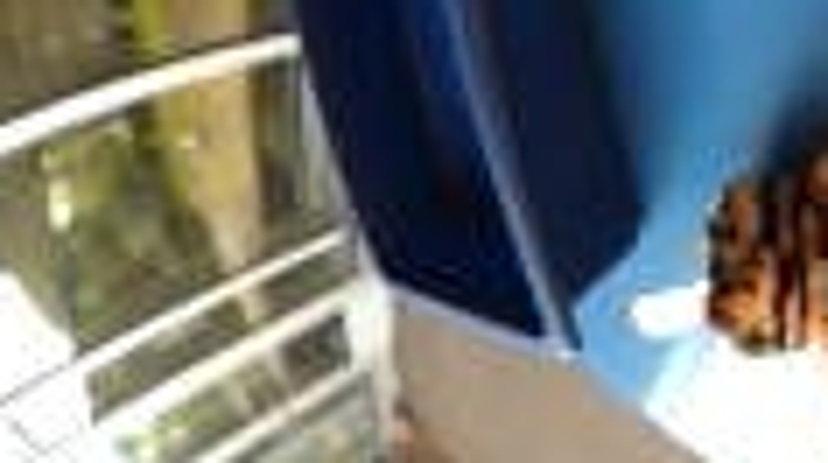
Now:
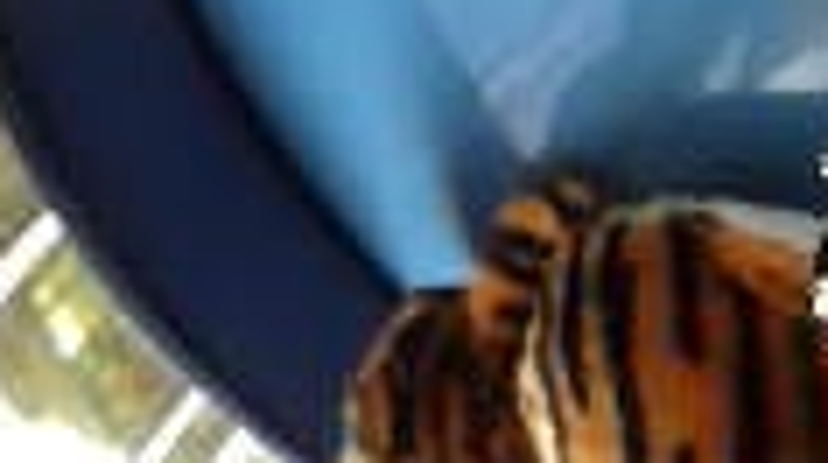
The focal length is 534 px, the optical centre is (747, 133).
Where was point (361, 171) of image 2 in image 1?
[693, 102]
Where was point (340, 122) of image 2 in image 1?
[703, 64]
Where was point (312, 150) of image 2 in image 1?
[644, 80]
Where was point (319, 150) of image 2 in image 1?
[654, 81]
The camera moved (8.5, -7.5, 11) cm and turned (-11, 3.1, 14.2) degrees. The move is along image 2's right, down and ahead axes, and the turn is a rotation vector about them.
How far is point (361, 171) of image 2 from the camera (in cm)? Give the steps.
In image 1: (693, 102)
Lens distortion: too large to triangulate
Estimated depth: about 16.7 cm
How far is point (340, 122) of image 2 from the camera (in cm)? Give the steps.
In image 1: (703, 64)
Lens distortion: too large to triangulate
Estimated depth: about 15.4 cm
